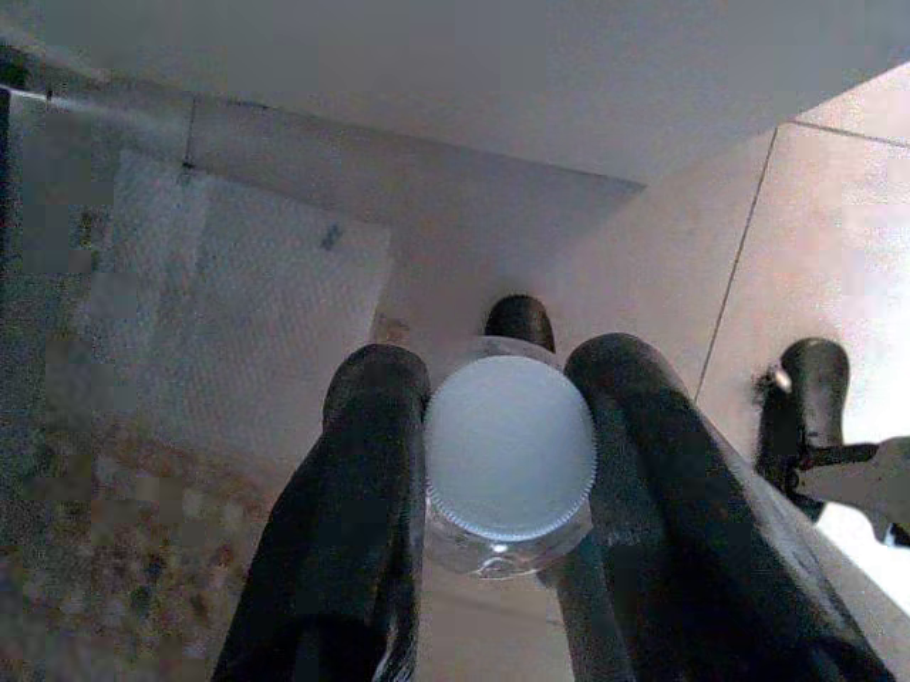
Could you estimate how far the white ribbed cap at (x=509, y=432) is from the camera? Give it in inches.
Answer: About 3.4 inches.
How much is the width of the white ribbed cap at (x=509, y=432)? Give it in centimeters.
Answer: It's about 2.5 centimeters across.
